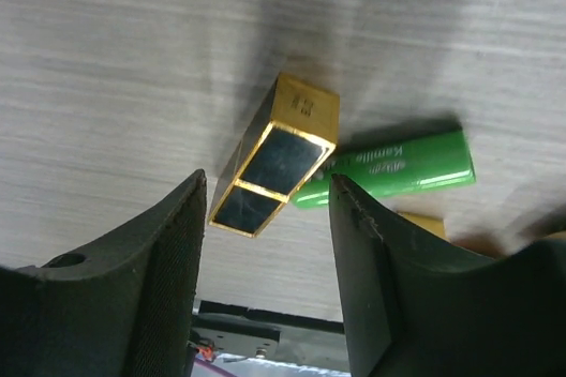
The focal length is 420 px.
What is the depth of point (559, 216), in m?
0.179
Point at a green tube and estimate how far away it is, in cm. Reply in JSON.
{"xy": [431, 163], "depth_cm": 14.1}
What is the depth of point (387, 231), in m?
0.092
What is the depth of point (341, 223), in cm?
12.3
